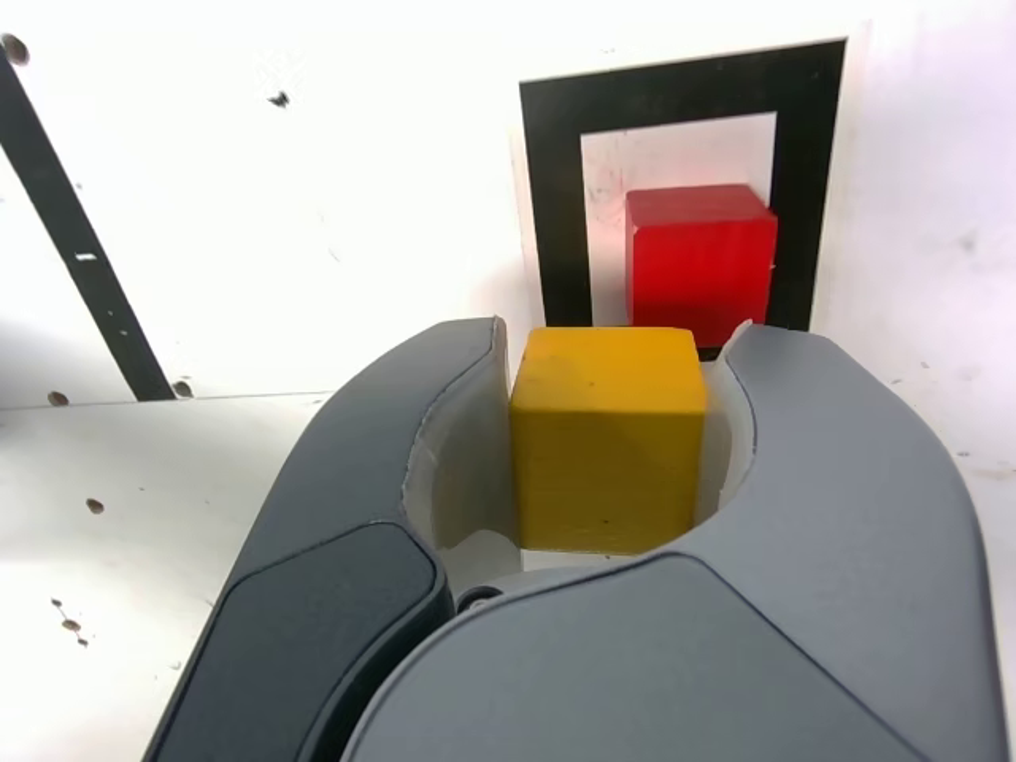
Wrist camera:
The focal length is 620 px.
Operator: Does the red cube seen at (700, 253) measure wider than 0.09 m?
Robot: No.
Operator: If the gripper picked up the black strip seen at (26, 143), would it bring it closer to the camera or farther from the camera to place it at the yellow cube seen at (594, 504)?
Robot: Closer.
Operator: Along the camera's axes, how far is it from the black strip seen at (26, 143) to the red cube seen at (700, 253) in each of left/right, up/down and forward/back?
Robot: Right by 0.230 m / down by 0.049 m / back by 0.042 m.
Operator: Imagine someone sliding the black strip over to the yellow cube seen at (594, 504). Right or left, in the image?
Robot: Right.
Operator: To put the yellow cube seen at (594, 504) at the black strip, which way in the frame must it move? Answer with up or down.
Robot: Up.
